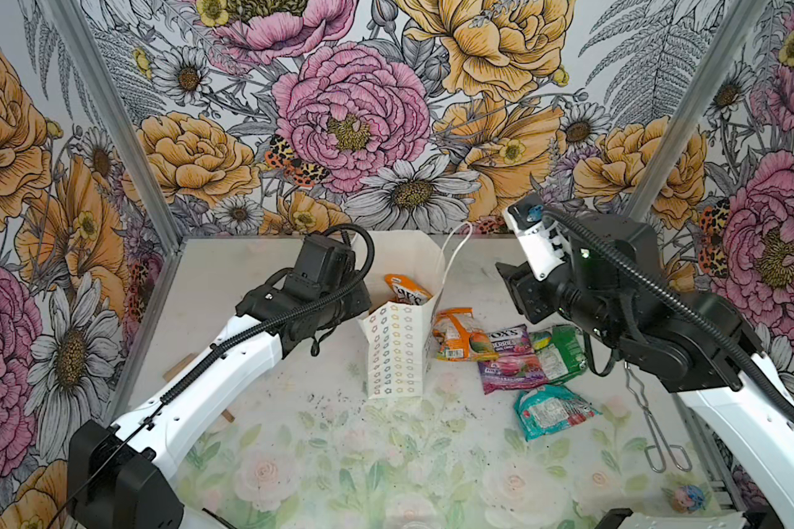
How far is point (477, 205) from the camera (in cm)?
119.1
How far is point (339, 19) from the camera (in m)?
0.866
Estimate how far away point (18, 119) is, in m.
0.739
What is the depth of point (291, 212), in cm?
121.8
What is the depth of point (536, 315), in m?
0.558
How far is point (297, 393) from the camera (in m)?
0.954
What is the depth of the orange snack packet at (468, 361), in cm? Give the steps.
Opposite edges: (440, 363), (497, 359)
True size ≈ 12.1 cm
Size in the image = √((497 − 440)² + (363 − 359)²) = 57 px
Focal length ≈ 470 px
Depth = focal length × true size / size in the image = 470 × 12.1 / 57 = 99.8 cm
